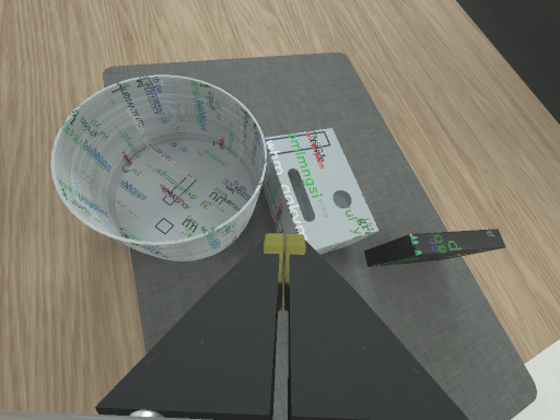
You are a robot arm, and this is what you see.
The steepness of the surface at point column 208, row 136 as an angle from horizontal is 86 degrees.
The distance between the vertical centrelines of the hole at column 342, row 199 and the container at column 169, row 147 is 104 millimetres.
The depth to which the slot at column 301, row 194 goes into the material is 11 millimetres.
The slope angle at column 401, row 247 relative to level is 90 degrees.
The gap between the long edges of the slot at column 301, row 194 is 8 millimetres.
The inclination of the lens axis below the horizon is 66 degrees.
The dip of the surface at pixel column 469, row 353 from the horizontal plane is 0 degrees.
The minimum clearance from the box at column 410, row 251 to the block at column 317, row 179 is 14 millimetres.
